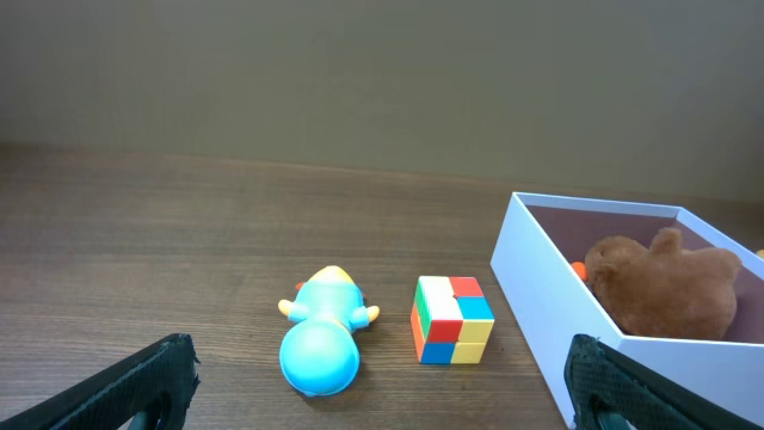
Query: To stop the colour cube at (451, 317) from being pushed sideways into the blue duck toy, which side of the colour cube at (451, 317) should a stopper go on, right or left, as the camera sees it?
Result: Left
Query: Keeping the blue duck toy visible while masking the colour cube at (451, 317), from which side of the image should a card slide in: right or left?
Result: Right
